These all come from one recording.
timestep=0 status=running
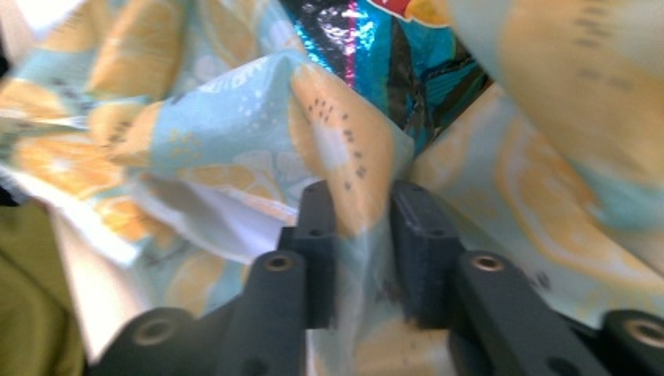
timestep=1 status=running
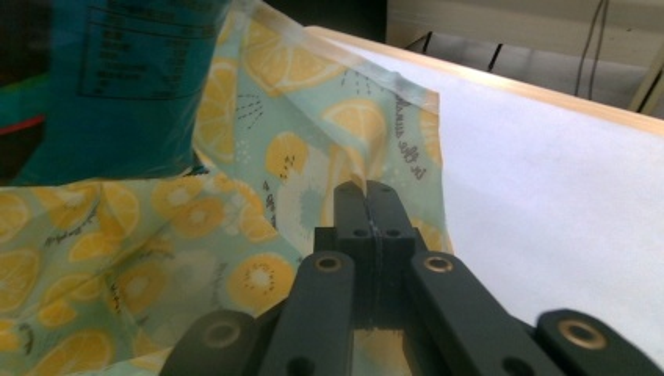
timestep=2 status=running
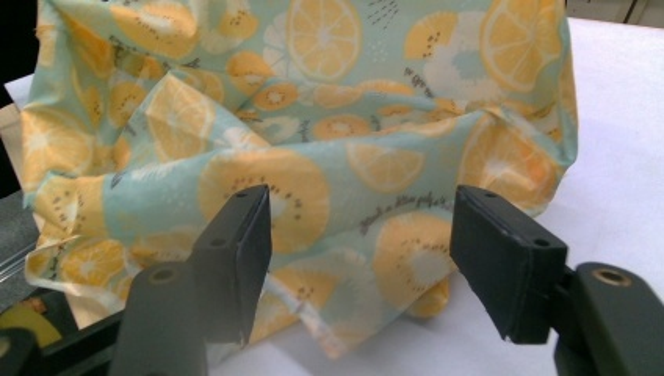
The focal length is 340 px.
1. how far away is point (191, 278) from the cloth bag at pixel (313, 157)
About 6.9 cm.
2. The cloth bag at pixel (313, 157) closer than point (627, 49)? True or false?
True.
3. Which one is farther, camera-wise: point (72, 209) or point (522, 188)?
Point (522, 188).
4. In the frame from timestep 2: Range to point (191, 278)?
About 6.6 cm.
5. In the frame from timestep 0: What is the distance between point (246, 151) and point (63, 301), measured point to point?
About 24.7 cm.
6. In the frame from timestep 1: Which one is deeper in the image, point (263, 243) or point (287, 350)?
Point (263, 243).
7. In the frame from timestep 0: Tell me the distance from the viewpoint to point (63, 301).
About 25.9 cm.
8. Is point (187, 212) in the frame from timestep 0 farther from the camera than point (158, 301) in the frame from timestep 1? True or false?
False.
